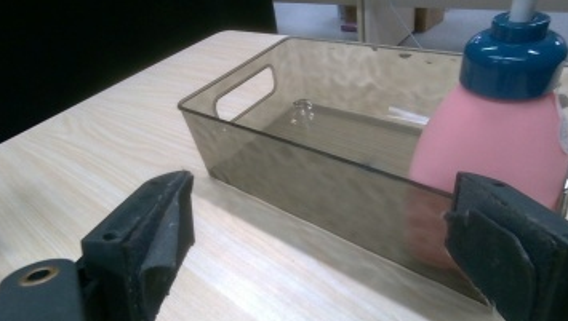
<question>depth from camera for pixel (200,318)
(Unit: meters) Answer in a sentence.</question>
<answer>Its depth is about 0.217 m.</answer>
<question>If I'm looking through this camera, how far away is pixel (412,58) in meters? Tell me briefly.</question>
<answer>0.303 m.</answer>
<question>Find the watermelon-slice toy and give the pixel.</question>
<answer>This photo doesn't show any watermelon-slice toy.</answer>
